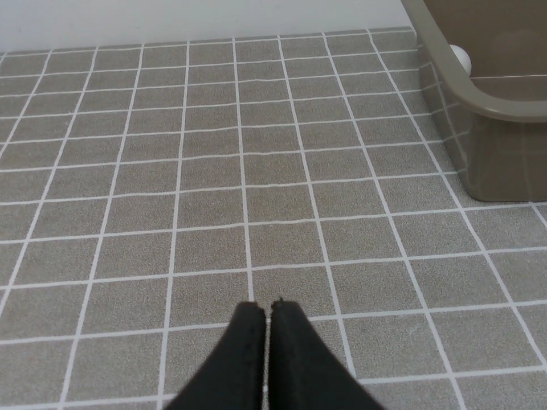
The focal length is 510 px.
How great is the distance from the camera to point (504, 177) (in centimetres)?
33.0

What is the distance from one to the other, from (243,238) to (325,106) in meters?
0.174

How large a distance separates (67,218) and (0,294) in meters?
0.068

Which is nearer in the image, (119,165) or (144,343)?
(144,343)

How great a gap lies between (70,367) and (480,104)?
0.253m

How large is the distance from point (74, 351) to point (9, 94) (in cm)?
30.2

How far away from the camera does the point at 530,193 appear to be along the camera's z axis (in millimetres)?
343

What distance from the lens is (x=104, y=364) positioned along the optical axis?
26.0 centimetres

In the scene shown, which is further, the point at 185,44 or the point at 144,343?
the point at 185,44

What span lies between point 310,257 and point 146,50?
0.328 meters

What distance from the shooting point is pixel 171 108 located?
44.9 cm

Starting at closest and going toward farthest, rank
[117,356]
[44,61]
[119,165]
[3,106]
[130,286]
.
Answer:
[117,356]
[130,286]
[119,165]
[3,106]
[44,61]

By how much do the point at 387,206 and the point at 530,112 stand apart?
0.106m

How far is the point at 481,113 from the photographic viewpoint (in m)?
0.278

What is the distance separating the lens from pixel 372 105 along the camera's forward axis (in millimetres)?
450

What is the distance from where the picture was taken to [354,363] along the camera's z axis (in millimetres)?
262

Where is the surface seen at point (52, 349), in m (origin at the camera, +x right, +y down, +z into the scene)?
(-0.116, 0.076, 0.267)

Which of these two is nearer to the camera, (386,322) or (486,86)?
(386,322)

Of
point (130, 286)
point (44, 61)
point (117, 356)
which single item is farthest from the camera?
point (44, 61)

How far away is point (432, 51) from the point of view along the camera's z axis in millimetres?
324

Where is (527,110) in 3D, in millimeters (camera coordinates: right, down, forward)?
(135, -50, 279)

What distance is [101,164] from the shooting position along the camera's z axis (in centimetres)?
38.8

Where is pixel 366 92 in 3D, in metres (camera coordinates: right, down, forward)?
(0.083, -0.101, 0.467)
